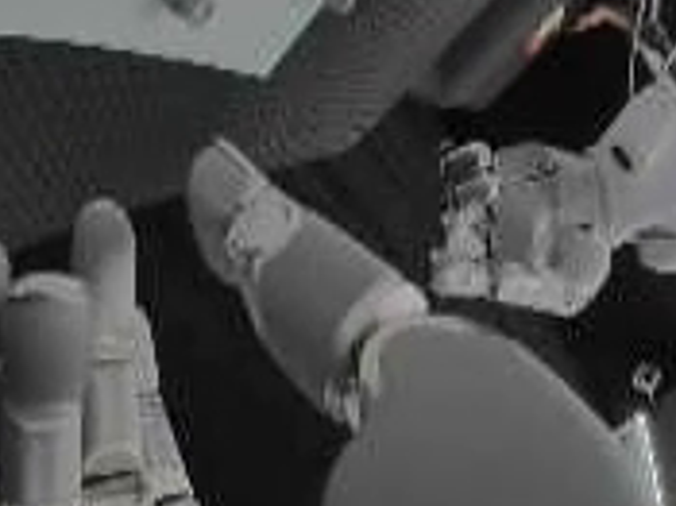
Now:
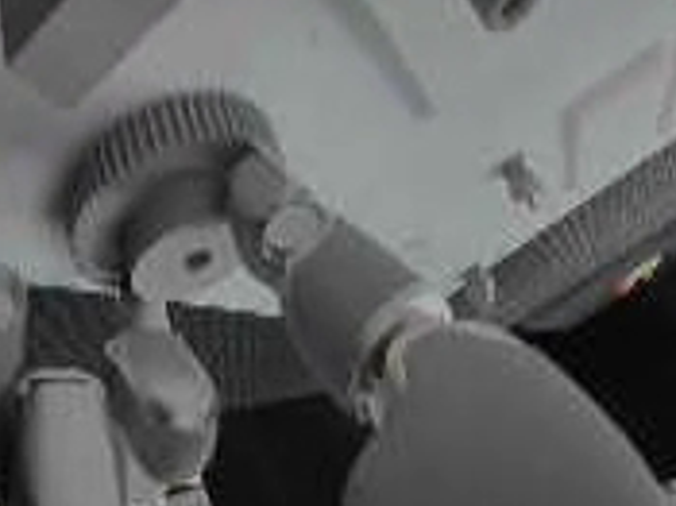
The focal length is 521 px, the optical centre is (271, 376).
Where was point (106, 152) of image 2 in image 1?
out of view
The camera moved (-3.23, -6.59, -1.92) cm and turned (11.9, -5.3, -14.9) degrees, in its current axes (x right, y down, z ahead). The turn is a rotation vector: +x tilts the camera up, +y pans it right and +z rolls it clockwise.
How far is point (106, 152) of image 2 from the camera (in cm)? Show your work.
Same point in image 1: out of view, so can't triangulate
Estimated depth ≈ 11.2 cm
